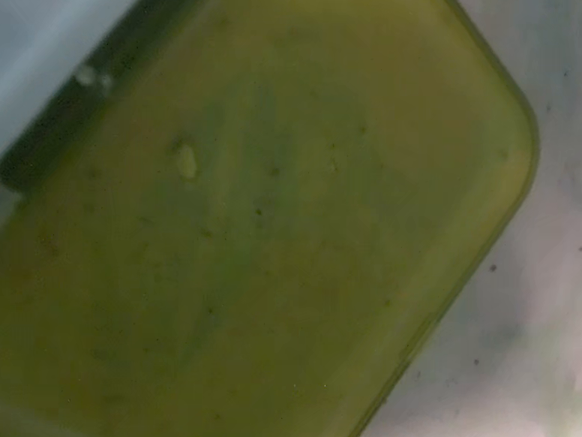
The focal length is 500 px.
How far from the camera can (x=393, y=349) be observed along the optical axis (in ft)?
0.369

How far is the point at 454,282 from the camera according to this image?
11.4 centimetres

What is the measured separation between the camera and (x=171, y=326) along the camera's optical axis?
0.316ft

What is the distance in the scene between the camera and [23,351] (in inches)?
3.56

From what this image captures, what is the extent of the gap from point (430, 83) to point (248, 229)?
0.149 ft

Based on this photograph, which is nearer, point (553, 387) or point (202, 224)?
point (202, 224)

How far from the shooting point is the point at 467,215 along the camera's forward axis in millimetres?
111

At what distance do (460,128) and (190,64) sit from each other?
0.182 feet

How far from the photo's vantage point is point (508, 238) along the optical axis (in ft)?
0.382

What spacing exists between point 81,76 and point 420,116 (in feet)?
0.196

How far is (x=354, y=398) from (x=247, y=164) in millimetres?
54

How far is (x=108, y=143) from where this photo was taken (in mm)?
87

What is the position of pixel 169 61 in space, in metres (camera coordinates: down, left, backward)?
(-0.023, 0.018, -0.087)

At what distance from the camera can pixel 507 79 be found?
0.348 feet

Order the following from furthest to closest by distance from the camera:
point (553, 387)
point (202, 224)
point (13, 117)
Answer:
point (553, 387)
point (202, 224)
point (13, 117)

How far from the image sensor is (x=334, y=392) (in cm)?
11.0

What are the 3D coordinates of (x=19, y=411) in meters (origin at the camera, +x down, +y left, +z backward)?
(0.029, 0.042, -0.092)

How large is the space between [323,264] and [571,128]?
0.231 feet

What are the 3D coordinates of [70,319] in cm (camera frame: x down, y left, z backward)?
(1.5, 3.4, -9.1)

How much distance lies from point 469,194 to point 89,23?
0.078 meters

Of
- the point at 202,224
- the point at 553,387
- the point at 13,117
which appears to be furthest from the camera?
the point at 553,387

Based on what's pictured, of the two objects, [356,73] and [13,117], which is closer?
[13,117]

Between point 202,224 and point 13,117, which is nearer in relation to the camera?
point 13,117
